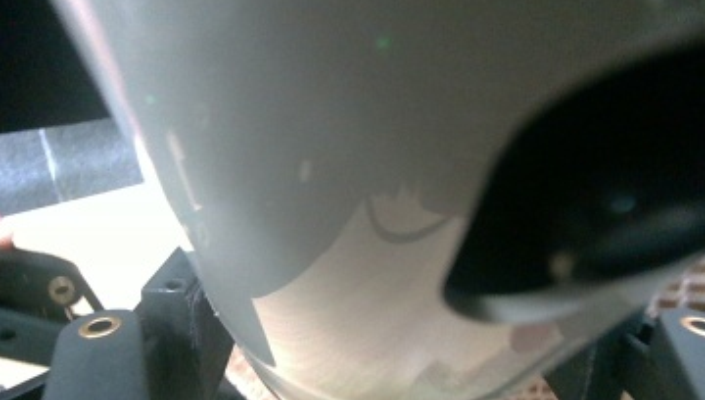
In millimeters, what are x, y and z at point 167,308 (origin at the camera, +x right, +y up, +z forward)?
(-35, -20, 77)

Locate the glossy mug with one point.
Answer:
(333, 173)

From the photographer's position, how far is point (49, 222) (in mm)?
457

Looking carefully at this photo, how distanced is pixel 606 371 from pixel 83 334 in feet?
0.314

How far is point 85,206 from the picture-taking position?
1.591ft

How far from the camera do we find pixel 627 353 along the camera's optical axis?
80 mm

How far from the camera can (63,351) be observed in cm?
6.5

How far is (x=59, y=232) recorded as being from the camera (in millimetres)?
448

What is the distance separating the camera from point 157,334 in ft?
0.260

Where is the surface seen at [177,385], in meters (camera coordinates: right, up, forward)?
(-0.035, -0.037, 0.083)

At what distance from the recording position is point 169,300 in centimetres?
7.7

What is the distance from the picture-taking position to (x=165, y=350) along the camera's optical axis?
8.0cm

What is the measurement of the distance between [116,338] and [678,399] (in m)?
0.087
